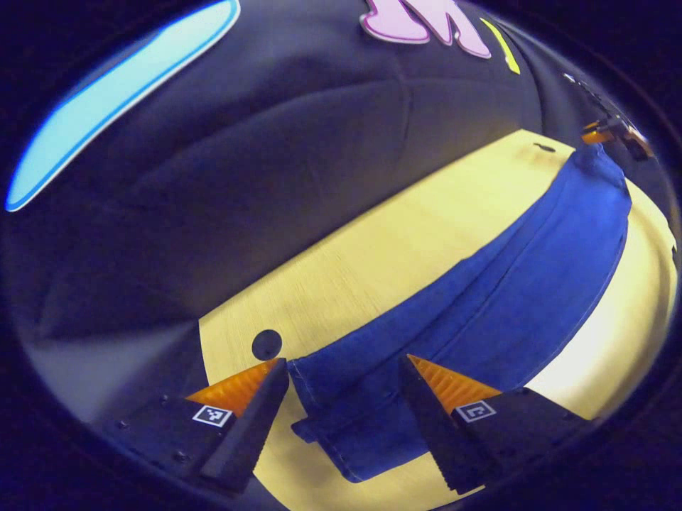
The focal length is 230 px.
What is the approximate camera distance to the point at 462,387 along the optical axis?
0.094m

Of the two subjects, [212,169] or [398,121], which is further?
[398,121]

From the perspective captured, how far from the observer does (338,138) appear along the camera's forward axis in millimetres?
229

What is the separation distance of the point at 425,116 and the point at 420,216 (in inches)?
7.50

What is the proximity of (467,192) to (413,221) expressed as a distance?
0.456ft

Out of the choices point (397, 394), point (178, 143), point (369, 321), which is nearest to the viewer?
point (178, 143)

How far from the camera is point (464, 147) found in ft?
1.209

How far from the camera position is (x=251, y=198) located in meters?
0.231

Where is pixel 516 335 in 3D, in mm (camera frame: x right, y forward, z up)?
(210, 196, -107)

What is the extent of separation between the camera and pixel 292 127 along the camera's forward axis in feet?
0.620

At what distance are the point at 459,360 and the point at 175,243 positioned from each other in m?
0.355

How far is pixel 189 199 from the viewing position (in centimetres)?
18.6

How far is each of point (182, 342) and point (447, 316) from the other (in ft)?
1.385

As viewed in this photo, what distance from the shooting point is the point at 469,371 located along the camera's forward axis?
0.190 meters

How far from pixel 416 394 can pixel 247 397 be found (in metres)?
0.098

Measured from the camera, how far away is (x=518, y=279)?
0.237 metres

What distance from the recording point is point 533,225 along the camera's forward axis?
0.278 m

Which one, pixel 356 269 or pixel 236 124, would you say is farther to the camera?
pixel 356 269

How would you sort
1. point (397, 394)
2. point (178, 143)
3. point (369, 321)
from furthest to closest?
point (369, 321), point (397, 394), point (178, 143)

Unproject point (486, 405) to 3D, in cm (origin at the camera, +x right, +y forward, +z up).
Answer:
(6.6, 6.3, -7.5)

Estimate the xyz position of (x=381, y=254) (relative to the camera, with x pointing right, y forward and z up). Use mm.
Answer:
(62, 343, 2)

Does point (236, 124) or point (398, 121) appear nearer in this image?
point (236, 124)

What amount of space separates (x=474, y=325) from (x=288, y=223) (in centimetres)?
27.5
